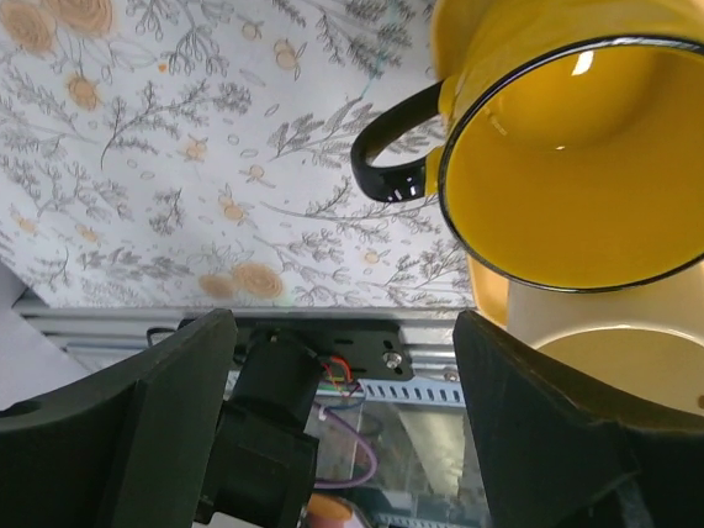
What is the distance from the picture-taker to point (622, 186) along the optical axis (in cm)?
18.0

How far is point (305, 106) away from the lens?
241 mm

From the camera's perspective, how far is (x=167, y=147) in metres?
0.28

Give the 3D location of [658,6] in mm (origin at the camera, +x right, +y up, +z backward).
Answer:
(78, 65, -119)

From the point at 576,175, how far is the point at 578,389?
14.0 cm

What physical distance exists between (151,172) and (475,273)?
0.688ft

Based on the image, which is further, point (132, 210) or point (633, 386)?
point (132, 210)

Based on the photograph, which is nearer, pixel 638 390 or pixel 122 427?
pixel 122 427

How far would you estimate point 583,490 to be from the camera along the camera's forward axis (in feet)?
0.22

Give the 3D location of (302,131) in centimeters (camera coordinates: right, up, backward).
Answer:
(-2.6, 7.0, -25.2)

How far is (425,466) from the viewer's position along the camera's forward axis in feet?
1.74

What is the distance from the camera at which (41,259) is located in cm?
40.8

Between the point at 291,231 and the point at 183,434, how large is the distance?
213 millimetres

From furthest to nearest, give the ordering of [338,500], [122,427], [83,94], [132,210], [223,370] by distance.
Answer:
1. [338,500]
2. [132,210]
3. [83,94]
4. [223,370]
5. [122,427]

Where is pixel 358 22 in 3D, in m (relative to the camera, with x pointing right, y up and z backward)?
(0.003, 0.104, -0.205)

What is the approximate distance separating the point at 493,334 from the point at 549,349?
11.2 cm

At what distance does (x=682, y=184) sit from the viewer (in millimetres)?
155

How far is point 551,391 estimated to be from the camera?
0.275ft

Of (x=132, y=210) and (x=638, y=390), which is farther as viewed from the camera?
(x=132, y=210)

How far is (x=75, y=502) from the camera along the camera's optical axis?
0.07 metres

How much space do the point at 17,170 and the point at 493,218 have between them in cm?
32.8

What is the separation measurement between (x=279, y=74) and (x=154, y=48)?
66mm

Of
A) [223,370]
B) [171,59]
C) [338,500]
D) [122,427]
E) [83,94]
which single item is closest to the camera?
[122,427]
